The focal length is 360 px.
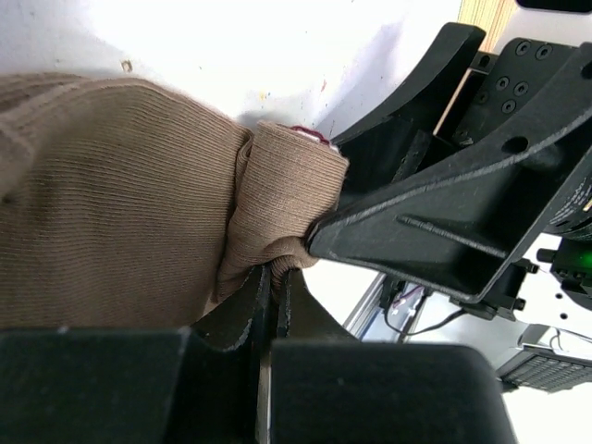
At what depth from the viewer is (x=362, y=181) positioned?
0.177m

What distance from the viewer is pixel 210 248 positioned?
0.135 meters

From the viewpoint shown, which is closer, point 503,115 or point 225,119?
point 225,119

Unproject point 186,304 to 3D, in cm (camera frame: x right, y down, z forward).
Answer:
(-4.0, 3.0, 13.4)

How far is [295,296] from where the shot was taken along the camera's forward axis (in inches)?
3.98

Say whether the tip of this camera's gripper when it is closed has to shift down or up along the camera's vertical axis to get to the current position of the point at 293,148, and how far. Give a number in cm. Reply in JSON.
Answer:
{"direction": "up", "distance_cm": 4.3}

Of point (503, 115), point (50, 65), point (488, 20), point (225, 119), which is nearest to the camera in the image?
point (50, 65)

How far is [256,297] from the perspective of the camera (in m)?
0.101

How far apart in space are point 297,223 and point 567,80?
10.5cm

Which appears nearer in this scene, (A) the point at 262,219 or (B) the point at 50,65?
(B) the point at 50,65

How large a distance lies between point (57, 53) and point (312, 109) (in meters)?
0.113

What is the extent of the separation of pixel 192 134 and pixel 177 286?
0.174ft

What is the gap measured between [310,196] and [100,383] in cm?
10.3

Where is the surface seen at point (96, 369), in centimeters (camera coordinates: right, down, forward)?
(-1.8, 1.3, 3.2)

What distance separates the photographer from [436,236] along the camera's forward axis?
143 mm

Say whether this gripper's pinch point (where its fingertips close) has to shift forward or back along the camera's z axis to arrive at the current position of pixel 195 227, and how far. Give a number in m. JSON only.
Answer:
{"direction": "back", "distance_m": 0.024}

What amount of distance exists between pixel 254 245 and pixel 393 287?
38.5 centimetres

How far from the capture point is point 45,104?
0.070m

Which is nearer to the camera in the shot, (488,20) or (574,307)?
(488,20)

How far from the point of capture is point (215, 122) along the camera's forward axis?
11.6 centimetres

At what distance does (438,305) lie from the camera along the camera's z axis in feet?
2.451

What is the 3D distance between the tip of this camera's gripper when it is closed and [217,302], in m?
0.031

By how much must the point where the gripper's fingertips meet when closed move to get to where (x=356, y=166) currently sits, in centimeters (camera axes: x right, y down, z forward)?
(3.5, -4.5, 2.1)

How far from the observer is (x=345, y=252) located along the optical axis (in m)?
0.134

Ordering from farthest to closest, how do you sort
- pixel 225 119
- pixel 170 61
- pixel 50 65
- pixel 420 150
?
pixel 420 150 → pixel 225 119 → pixel 170 61 → pixel 50 65

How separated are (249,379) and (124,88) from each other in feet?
0.237

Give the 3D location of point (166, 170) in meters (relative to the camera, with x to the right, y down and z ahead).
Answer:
(-0.038, -0.016, 0.107)
